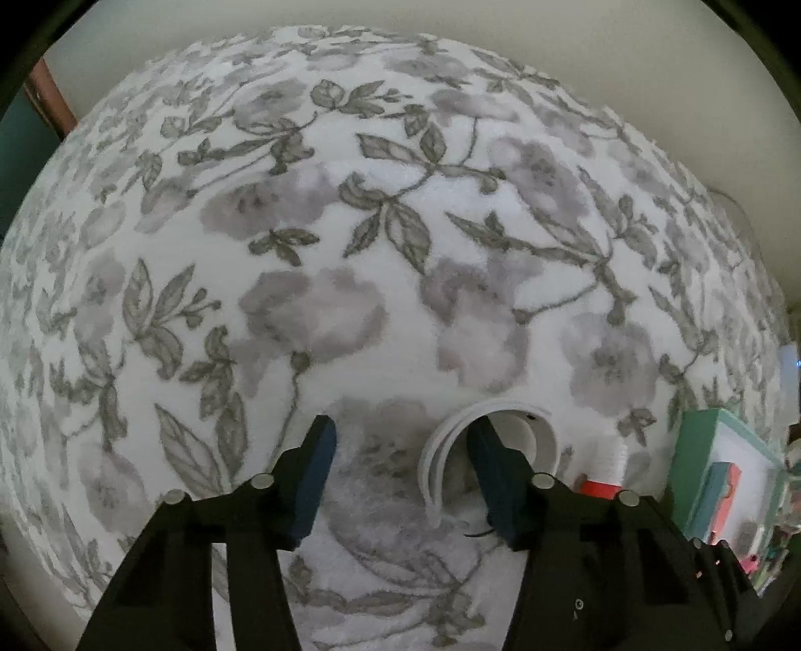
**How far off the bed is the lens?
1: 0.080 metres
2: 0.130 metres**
2

